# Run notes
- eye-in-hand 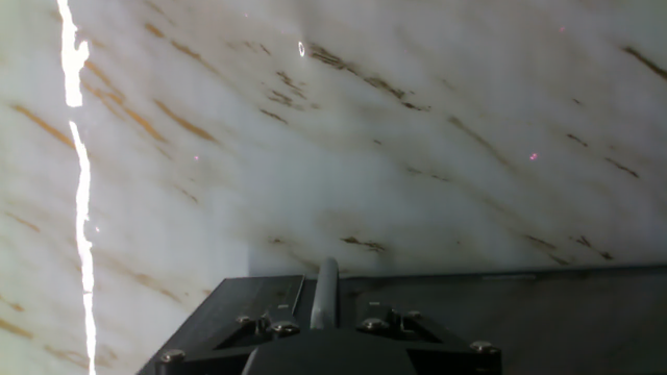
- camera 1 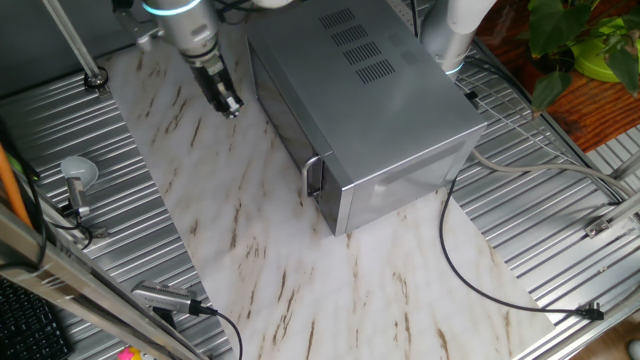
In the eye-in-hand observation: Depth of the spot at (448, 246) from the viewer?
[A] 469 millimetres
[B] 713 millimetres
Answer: [A] 469 millimetres
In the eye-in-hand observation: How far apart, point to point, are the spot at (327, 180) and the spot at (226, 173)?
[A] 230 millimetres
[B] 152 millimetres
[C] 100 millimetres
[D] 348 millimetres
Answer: [C] 100 millimetres
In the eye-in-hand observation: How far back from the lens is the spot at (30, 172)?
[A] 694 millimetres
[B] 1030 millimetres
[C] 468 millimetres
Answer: [C] 468 millimetres
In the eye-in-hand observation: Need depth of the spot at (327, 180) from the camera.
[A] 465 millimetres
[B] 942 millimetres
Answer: [A] 465 millimetres
